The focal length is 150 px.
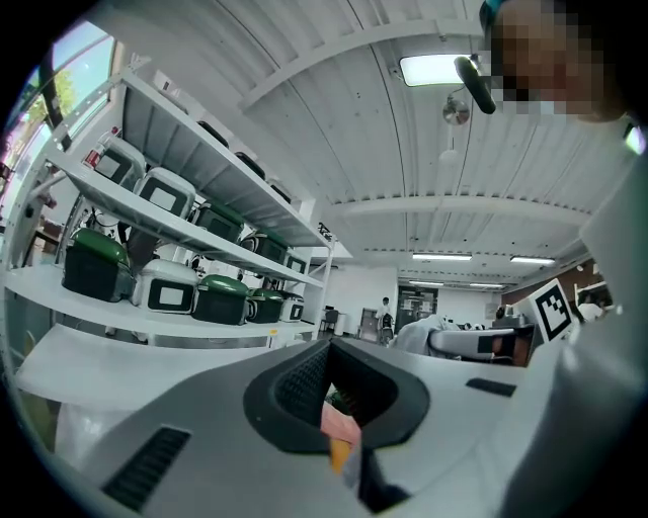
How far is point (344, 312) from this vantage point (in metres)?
4.778

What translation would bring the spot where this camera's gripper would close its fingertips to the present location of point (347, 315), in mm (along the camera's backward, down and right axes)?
(-4607, 1717, 675)

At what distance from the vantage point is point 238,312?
76.6cm

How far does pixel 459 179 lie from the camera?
4.638 feet

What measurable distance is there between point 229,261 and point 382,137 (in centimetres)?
188.9

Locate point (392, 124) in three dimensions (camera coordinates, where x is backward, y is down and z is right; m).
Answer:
(-1.102, -1.293, 0.627)

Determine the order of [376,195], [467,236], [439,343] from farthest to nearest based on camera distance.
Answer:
[467,236]
[376,195]
[439,343]

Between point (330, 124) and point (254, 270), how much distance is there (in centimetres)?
166.2

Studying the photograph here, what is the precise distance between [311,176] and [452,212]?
2.250m

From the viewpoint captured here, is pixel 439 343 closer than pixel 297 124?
Yes

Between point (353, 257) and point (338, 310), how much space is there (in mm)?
1892

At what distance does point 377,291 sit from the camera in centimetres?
463.9

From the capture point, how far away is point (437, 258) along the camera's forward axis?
2571mm

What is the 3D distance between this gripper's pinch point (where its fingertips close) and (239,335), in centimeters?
83.8

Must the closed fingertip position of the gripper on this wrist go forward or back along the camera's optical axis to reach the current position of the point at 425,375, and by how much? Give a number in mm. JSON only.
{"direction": "back", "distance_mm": 57}

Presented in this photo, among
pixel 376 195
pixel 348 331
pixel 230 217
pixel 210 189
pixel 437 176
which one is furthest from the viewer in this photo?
pixel 348 331

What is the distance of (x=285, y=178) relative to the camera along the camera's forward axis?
178.9 cm

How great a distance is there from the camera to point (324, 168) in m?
1.843

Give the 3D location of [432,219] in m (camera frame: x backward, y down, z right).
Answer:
(-2.228, -0.698, 1.793)

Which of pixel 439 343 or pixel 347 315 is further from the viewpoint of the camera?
pixel 347 315

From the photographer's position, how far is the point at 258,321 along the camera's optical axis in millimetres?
942

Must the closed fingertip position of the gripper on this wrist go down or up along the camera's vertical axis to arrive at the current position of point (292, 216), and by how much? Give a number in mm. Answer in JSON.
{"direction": "up", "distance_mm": 383}

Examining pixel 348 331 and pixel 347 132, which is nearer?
pixel 347 132

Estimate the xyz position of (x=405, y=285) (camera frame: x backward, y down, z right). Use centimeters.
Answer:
(-529.7, 96.0, 295.2)

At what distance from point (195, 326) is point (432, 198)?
2.660 meters

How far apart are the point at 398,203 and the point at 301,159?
1463mm

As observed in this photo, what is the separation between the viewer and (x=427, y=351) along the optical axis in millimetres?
156
